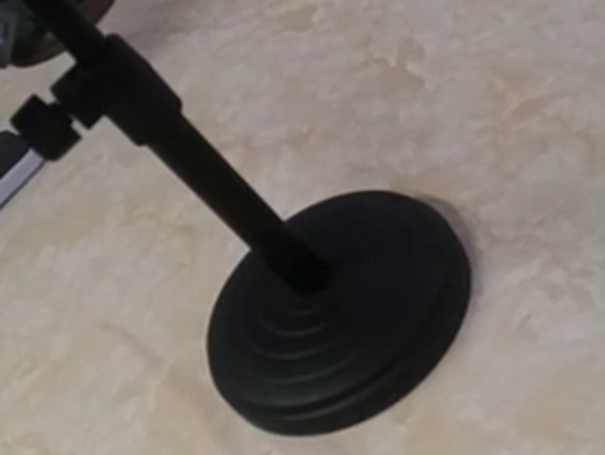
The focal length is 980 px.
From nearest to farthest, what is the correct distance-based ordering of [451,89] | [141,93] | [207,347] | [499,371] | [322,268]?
[141,93]
[499,371]
[322,268]
[207,347]
[451,89]

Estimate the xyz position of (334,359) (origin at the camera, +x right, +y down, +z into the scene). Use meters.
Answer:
(0.011, 0.048, 0.353)

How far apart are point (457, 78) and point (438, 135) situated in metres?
0.040

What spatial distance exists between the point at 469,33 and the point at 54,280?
0.253m

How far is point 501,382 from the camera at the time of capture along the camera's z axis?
330mm

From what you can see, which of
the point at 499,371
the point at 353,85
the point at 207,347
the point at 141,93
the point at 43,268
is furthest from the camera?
the point at 43,268

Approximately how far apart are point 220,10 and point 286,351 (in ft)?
1.136

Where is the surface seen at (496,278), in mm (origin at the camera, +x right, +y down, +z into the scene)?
(72, 19, 363)

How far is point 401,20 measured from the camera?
52.3cm

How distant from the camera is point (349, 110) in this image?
489mm

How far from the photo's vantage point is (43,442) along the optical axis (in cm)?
43.3

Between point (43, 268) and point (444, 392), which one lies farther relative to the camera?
point (43, 268)

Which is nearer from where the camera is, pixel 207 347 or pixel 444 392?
pixel 444 392

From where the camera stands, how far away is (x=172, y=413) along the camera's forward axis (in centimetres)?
40.3

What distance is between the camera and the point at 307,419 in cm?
35.0

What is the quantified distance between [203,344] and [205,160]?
120 millimetres

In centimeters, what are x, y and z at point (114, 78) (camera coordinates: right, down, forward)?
(-5.8, -4.6, 29.8)

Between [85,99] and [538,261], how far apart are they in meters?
0.173

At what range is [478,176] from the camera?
407 millimetres

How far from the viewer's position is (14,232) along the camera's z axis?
0.584 metres

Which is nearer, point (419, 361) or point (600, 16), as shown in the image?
point (419, 361)

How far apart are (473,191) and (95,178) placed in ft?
0.855

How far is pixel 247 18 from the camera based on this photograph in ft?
2.032
